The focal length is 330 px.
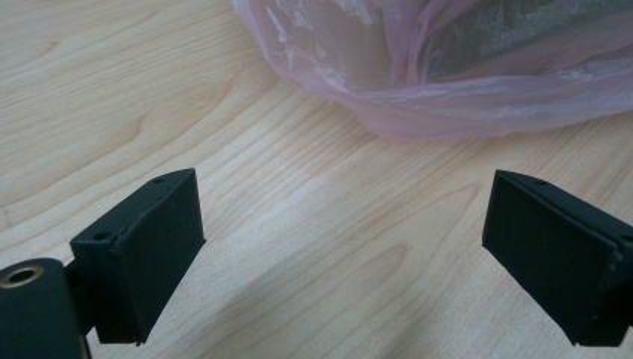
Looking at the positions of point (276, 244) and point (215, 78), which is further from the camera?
point (215, 78)

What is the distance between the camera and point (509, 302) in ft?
0.388

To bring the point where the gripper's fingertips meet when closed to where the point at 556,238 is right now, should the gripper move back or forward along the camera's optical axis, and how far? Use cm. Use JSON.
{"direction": "back", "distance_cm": 4.2}

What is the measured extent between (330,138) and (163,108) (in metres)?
0.090

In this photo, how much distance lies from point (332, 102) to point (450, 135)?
64mm

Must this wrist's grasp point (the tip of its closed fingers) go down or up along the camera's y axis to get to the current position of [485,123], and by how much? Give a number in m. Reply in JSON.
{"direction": "up", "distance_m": 0.036}

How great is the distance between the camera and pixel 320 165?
0.152 meters

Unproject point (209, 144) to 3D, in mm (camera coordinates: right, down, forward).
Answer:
(-52, -17, 157)

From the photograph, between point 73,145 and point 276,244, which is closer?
point 276,244

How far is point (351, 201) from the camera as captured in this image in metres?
0.142

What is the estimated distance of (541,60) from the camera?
0.173 meters

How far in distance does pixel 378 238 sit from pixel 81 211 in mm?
123

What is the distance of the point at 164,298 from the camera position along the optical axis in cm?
7.7

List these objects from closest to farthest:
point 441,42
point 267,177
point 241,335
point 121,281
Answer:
point 121,281 < point 241,335 < point 267,177 < point 441,42

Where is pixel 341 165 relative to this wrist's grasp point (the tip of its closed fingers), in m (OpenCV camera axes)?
(0.002, -0.014, 0.039)

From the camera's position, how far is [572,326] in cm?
6.7

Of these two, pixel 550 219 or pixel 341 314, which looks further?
pixel 341 314

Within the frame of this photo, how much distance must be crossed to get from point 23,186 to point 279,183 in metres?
0.111

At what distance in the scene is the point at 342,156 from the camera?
156mm

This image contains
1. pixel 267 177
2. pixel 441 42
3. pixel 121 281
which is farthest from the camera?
pixel 441 42

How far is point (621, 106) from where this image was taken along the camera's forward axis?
6.93 inches

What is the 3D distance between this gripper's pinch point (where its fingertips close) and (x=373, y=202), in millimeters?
32

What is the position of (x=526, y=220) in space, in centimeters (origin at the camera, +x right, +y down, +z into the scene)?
(5.2, 1.0, 8.0)

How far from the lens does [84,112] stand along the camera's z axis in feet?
0.546

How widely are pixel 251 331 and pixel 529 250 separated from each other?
0.087 meters

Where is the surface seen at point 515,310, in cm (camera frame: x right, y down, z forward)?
(7.2, 4.7, 11.7)

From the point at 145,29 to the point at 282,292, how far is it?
199 millimetres
